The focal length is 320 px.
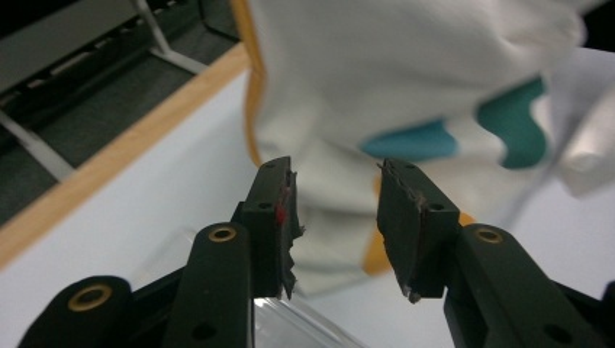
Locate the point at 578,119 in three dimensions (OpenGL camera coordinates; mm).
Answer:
(273, 55, -315)

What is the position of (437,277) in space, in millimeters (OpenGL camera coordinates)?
(32, -25, -76)

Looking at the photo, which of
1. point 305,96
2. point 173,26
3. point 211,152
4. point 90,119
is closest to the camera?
point 305,96

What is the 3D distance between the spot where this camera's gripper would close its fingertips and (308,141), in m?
0.096

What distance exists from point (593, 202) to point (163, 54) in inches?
72.43

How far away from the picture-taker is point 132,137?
41.7cm

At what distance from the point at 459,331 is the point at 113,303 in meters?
0.067

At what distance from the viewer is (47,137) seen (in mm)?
1429

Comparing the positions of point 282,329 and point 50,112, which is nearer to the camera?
point 282,329

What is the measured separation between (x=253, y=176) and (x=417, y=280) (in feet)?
0.859

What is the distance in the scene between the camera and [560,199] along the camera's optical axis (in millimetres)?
265

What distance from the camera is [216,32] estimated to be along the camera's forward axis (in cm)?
179.3

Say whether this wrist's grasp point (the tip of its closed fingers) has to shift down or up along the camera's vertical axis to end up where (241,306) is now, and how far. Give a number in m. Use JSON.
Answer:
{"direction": "down", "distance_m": 0.019}

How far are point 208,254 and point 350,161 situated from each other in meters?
0.156

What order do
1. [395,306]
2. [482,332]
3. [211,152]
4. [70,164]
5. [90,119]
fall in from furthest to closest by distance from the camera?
[90,119] → [70,164] → [211,152] → [395,306] → [482,332]

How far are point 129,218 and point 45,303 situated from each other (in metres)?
0.094

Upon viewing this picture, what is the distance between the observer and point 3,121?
126.8 centimetres

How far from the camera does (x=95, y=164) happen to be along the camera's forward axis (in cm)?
39.5

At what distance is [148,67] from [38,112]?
1.854 feet

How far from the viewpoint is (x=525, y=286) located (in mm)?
54

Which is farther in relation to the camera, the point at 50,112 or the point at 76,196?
the point at 50,112

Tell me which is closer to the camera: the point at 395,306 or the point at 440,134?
the point at 440,134

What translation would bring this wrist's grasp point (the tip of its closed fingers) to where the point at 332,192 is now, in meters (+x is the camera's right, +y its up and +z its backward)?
(0.007, -0.010, -0.095)

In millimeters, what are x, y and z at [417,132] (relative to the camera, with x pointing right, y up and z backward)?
(69, 27, -200)

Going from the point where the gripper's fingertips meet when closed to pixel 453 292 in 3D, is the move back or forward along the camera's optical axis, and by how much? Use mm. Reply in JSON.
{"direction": "back", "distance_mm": 40}

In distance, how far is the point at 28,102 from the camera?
1.607 metres

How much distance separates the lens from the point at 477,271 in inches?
2.37
